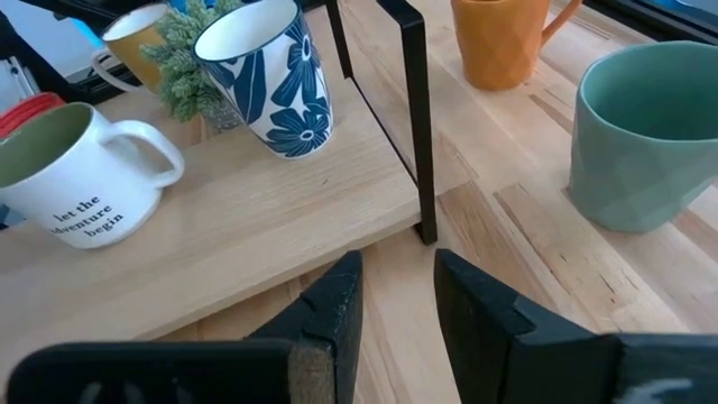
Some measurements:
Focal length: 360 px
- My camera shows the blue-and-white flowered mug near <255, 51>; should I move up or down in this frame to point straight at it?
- Up.
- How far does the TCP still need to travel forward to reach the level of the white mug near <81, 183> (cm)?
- 16.1 cm.
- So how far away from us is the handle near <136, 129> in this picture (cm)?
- 28.0 cm.
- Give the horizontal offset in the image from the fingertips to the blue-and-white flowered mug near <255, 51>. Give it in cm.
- Left: 8.3 cm.
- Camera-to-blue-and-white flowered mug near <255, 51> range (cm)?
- 23.6 cm.
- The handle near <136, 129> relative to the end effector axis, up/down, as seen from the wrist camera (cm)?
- Up: 1.0 cm.
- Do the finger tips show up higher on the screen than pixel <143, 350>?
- Yes.
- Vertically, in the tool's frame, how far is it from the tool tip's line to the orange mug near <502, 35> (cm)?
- Up: 8.1 cm.
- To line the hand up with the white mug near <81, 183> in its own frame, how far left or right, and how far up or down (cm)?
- Left: 22.4 cm and down: 2.6 cm.
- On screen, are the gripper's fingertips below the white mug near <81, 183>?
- Yes.
